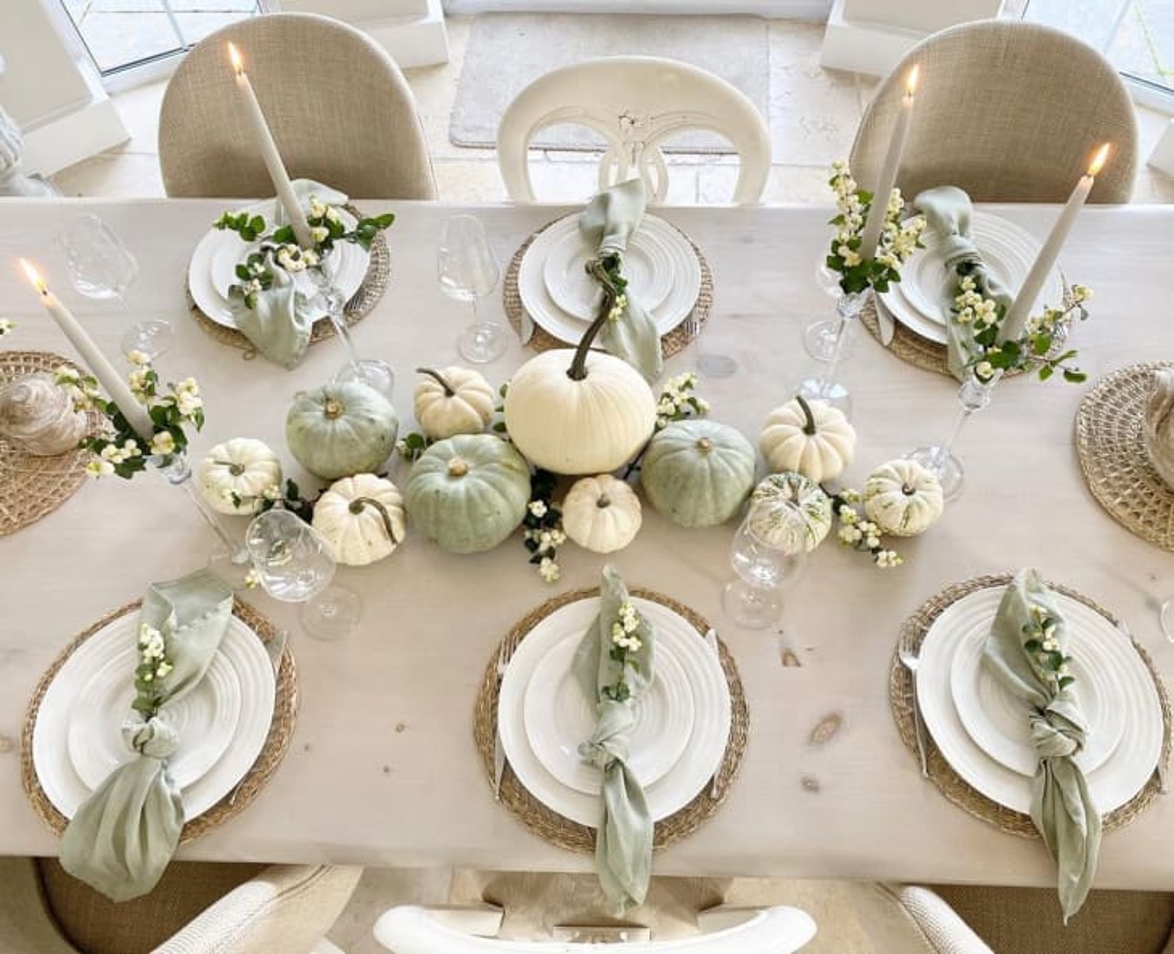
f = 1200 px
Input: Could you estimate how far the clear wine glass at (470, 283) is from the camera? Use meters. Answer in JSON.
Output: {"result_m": 1.768}
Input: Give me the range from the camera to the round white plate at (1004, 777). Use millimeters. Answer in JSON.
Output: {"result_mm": 1488}
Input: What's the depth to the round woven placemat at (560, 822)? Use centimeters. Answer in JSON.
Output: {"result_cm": 149.3}
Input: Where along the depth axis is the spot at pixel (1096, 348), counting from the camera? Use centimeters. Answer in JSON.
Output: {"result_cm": 183.9}
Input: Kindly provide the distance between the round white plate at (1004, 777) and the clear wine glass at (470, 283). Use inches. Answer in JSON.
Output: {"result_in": 39.0}
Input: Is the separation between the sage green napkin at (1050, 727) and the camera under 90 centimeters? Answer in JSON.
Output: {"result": false}
